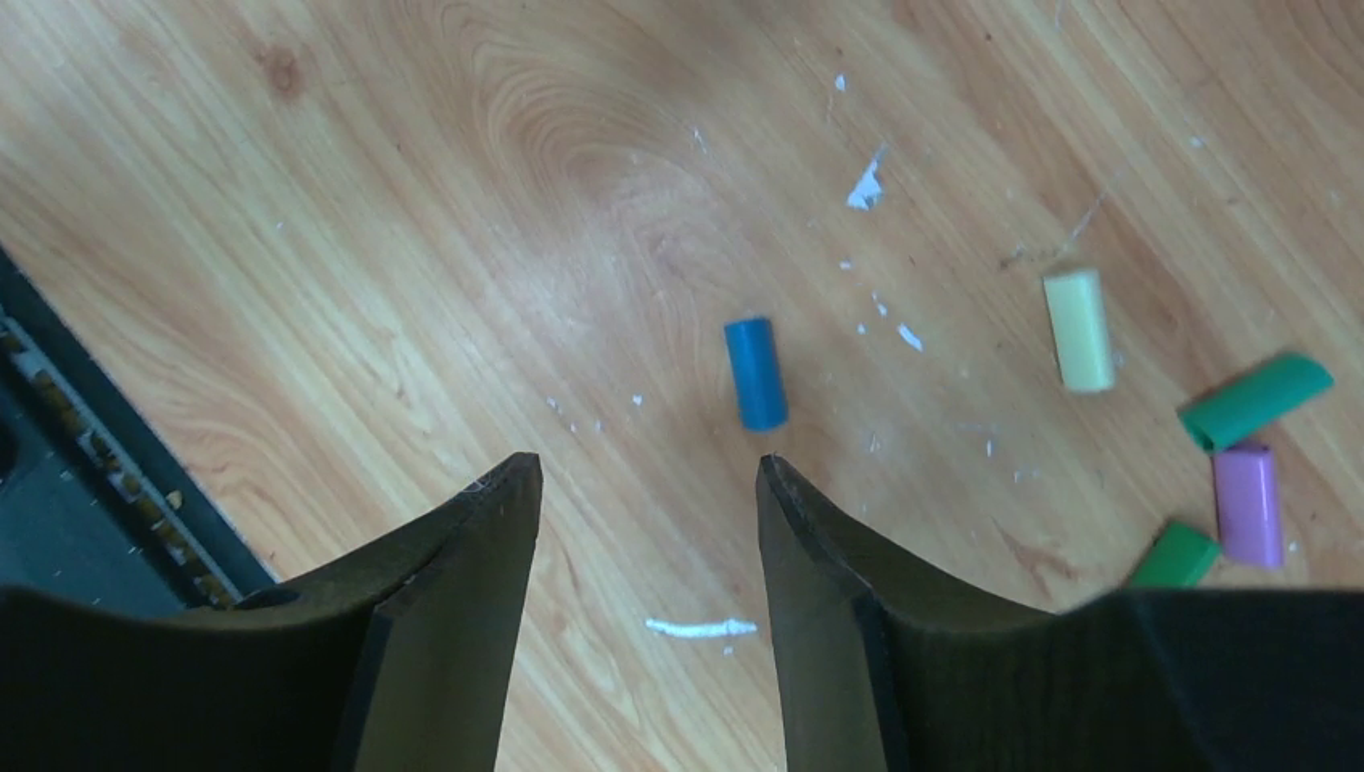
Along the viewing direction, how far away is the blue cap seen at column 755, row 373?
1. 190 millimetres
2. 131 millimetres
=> 1
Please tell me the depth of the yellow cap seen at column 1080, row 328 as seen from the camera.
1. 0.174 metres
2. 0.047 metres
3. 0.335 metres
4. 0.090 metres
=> 1
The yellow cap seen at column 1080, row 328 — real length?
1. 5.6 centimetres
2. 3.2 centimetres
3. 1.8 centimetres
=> 2
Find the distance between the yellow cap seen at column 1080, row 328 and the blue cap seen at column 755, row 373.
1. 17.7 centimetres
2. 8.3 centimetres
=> 2
